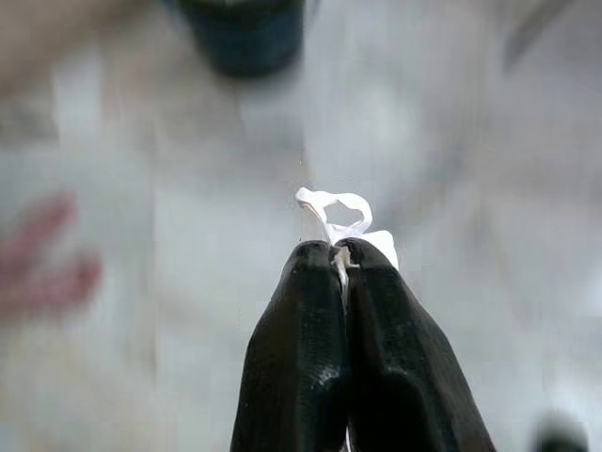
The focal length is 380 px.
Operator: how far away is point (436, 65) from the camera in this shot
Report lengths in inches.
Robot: 34.2 inches
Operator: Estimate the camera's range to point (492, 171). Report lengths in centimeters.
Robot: 80.0 centimeters
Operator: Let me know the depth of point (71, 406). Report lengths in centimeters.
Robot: 78.0 centimeters
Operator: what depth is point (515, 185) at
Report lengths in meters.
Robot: 0.795 meters
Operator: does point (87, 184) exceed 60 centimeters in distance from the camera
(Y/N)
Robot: Y
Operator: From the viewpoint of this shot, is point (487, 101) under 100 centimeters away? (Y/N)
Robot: Y
